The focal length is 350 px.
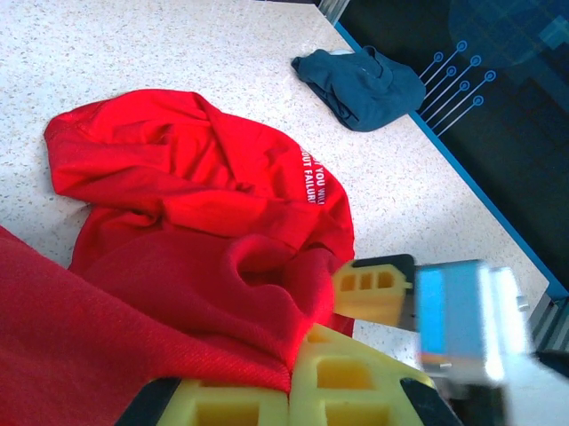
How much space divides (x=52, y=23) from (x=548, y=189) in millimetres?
755

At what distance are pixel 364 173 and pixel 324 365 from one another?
0.460 meters

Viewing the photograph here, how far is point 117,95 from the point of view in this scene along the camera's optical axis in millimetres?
393

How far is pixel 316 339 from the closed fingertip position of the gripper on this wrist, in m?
0.015

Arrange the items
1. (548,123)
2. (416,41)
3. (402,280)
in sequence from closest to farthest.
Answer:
1. (402,280)
2. (548,123)
3. (416,41)

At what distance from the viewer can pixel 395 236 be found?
46.7 cm

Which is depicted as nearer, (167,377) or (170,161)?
(167,377)

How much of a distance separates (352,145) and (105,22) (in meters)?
0.376

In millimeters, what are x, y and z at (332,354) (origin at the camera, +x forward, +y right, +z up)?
(71, 10, -29)

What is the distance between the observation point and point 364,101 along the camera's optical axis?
0.545m

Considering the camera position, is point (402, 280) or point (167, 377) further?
point (402, 280)

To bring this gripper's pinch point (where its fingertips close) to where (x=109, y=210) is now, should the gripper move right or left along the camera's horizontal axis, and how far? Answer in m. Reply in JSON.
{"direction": "left", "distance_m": 0.154}

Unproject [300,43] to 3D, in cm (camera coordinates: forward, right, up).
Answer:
(62.4, 3.0, 30.6)

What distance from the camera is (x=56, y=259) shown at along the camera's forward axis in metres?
0.281

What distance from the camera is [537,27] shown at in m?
0.518

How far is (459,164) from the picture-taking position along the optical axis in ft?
2.139

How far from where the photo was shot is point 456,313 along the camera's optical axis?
114 millimetres

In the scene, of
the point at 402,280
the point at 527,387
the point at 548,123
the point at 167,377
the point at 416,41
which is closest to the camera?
the point at 167,377

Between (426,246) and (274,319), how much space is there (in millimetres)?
448

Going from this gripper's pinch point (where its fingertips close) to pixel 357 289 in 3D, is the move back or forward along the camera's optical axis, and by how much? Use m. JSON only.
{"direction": "forward", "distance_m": 0.110}

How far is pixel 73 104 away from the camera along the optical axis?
1.187 feet

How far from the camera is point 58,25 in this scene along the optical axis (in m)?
0.407

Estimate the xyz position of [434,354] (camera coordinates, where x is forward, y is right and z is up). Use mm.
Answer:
(112, 49, -46)

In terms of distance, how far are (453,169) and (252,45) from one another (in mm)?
413

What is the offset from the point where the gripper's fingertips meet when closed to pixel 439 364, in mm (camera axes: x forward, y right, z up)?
(16, 48, -14)

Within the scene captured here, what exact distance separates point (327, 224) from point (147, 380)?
31.2 centimetres

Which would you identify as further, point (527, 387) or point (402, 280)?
point (402, 280)
